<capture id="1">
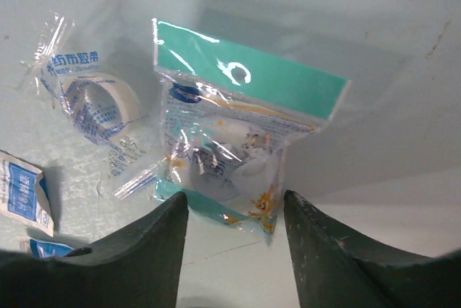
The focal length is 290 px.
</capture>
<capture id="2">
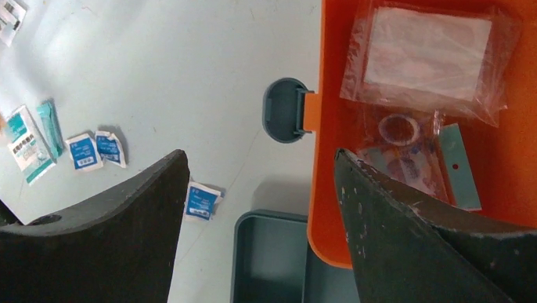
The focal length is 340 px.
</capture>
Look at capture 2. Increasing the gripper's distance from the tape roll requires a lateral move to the left.
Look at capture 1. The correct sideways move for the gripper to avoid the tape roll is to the right.
